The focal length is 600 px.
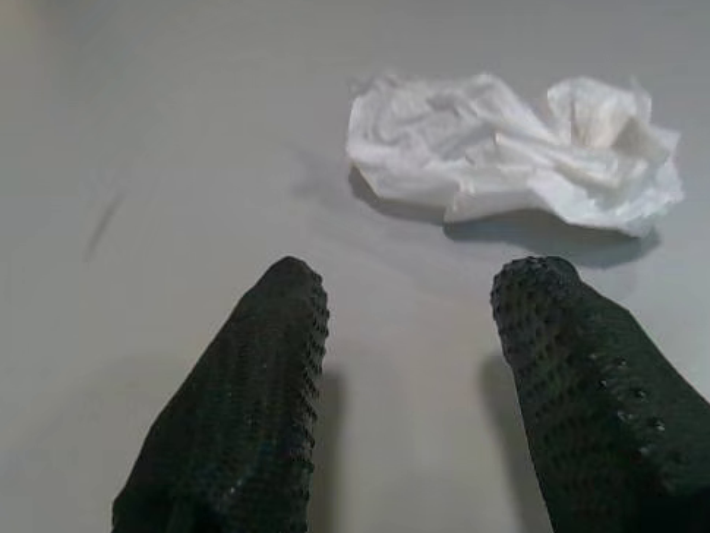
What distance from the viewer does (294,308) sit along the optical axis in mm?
84

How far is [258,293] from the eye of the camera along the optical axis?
3.55 inches

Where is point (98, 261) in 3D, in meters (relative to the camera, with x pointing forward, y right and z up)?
(0.185, -0.079, 0.002)

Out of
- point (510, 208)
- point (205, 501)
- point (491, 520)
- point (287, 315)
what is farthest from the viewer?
point (510, 208)

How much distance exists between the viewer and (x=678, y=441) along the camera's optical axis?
59 millimetres

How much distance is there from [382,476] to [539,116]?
4.55 inches

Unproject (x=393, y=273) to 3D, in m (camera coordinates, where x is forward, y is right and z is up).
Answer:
(0.167, 0.011, -0.002)

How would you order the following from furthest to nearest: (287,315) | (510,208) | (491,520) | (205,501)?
1. (510,208)
2. (491,520)
3. (287,315)
4. (205,501)

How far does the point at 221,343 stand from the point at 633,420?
0.048m

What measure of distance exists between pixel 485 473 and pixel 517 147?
0.084 m

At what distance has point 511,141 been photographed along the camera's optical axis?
157 mm

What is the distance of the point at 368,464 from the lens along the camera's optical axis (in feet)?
0.382

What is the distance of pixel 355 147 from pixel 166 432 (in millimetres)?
123

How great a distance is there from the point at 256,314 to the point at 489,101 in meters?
0.112

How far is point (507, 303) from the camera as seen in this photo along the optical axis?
10.1 cm

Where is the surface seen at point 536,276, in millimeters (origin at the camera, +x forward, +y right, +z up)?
(89, 27, -1)

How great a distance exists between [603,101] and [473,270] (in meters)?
0.065

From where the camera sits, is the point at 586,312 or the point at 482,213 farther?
the point at 482,213

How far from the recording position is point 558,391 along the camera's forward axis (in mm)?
76

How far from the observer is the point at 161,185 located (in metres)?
0.215

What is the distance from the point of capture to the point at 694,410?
0.063 metres

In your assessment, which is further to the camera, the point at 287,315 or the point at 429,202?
the point at 429,202

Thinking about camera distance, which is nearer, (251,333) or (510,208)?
(251,333)
